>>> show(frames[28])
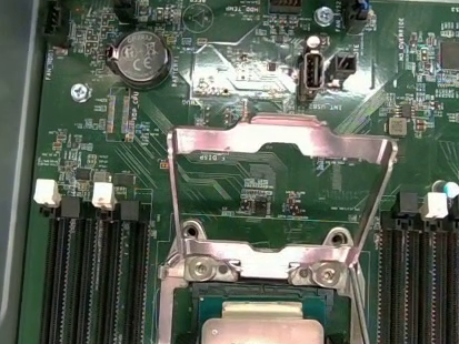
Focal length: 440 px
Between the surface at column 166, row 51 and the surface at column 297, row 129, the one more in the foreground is the surface at column 297, row 129.
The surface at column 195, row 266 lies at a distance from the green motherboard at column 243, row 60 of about 8.1 centimeters.
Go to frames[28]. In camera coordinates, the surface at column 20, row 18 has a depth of 16.1 centimeters.
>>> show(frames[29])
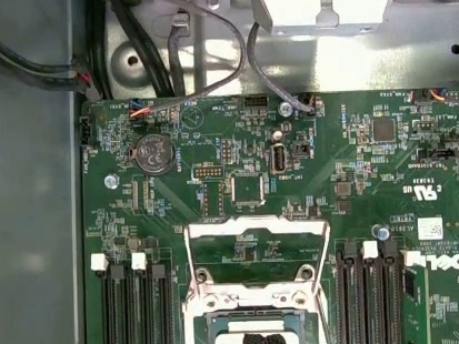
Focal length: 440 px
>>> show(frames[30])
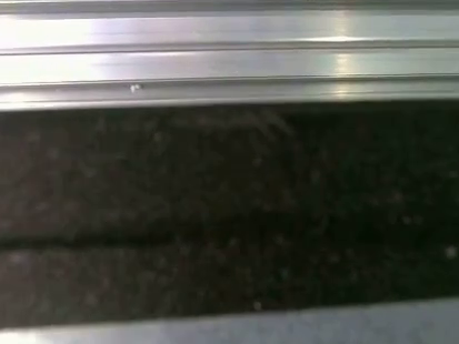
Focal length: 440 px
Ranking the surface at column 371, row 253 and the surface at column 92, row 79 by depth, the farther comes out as the surface at column 92, row 79.
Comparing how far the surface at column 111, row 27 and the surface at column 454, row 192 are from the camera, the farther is the surface at column 111, row 27.
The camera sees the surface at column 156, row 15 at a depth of 20.9 centimeters.
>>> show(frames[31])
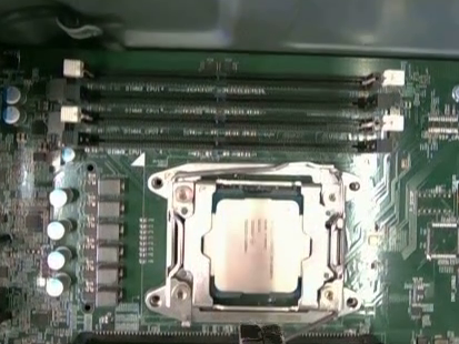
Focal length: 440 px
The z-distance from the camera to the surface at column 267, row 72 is 21.0 centimeters.
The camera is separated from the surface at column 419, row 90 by 21.4 centimeters.
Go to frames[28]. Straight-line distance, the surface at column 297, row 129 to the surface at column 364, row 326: 8.6 centimeters.
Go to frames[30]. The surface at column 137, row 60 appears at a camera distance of 20.7 centimeters.
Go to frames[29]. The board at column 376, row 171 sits 23.4 centimeters from the camera.
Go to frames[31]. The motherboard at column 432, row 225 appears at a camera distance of 21.5 centimeters.
